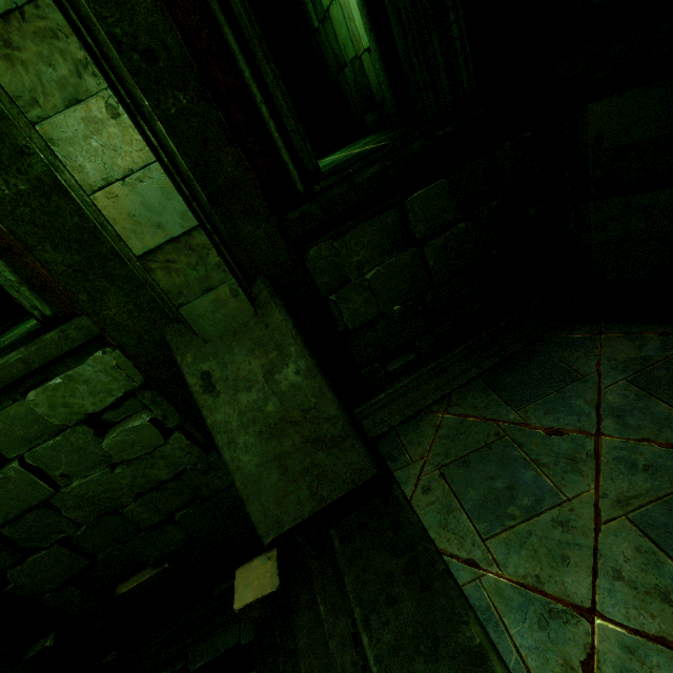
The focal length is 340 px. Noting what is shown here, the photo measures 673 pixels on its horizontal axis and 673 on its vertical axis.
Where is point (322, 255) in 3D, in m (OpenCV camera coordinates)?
(-0.12, -0.71, 2.94)

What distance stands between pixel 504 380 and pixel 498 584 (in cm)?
178

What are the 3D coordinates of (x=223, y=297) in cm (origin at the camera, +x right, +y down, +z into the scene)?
(-85, -30, 252)

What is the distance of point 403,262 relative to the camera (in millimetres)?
3145

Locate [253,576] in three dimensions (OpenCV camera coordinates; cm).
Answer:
(-78, 227, 319)

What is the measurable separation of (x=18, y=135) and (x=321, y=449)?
2.70 m

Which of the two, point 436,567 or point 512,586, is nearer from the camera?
point 512,586

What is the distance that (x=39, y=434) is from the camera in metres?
2.86

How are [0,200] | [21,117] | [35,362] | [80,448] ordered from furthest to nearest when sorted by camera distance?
[80,448] → [35,362] → [0,200] → [21,117]

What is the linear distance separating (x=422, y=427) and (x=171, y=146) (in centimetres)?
307

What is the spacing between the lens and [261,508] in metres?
2.34

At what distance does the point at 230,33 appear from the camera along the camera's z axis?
235 cm

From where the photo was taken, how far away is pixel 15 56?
1.74 m

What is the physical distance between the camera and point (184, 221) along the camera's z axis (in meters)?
2.25

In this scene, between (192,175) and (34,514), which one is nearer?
(192,175)

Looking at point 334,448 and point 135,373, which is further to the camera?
point 135,373

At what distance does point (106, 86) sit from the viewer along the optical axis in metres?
1.88

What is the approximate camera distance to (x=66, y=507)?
3.05m

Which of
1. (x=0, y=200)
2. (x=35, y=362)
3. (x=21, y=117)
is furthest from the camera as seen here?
(x=35, y=362)

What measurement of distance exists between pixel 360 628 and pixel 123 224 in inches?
120

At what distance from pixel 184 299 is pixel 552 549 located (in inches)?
117

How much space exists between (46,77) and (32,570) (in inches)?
160

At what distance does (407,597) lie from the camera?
2.22 meters
